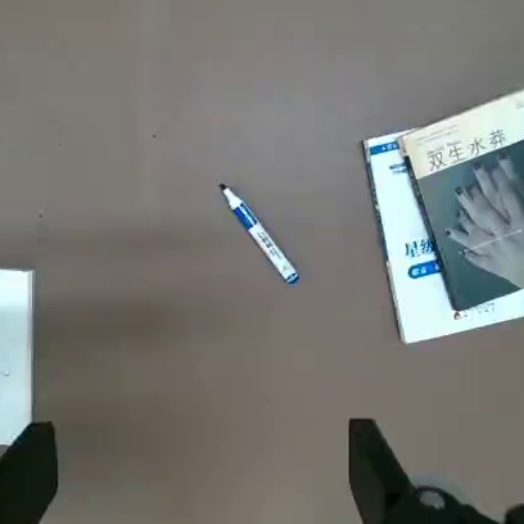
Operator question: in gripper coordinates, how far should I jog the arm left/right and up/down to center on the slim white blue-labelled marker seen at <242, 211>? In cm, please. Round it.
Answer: right 2, up 5
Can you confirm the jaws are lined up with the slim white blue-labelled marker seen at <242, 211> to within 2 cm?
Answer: No
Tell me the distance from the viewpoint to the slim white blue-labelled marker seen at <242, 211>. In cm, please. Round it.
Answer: 55
